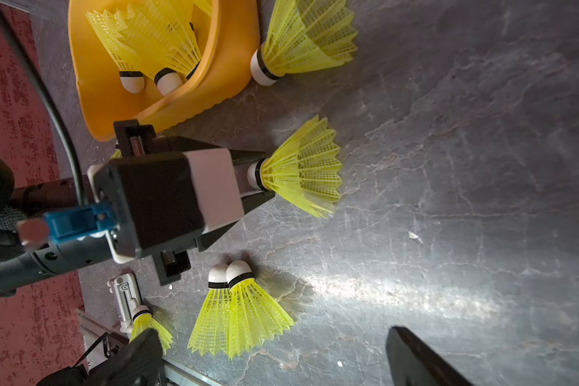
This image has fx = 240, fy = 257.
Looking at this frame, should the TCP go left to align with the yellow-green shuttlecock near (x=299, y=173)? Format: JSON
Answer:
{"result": false}
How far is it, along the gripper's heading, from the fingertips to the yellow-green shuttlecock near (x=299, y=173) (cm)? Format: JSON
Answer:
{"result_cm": 10.7}
